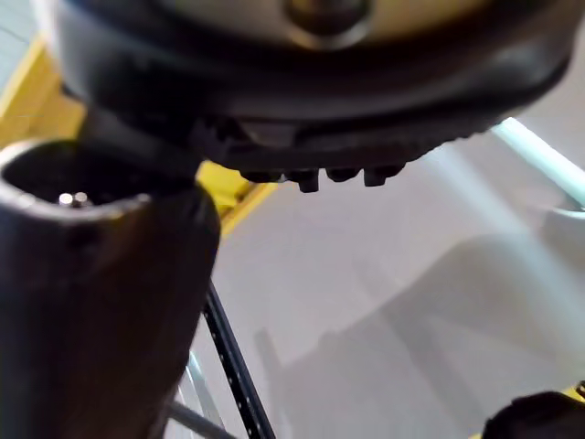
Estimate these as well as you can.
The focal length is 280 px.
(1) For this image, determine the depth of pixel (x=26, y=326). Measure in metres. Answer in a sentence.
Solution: The distance between the lens and pixel (x=26, y=326) is 0.038 m.
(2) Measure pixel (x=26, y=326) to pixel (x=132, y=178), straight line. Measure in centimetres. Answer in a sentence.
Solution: The actual distance between pixel (x=26, y=326) and pixel (x=132, y=178) is close to 2.7 cm.
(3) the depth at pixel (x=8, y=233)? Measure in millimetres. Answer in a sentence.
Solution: The camera sees pixel (x=8, y=233) at a depth of 34 mm.
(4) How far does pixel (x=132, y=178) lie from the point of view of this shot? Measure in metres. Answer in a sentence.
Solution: Relative to the camera, pixel (x=132, y=178) sits at a depth of 0.050 m.
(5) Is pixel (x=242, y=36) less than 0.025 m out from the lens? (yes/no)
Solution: No.
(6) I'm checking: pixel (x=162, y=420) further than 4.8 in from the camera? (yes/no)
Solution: No.
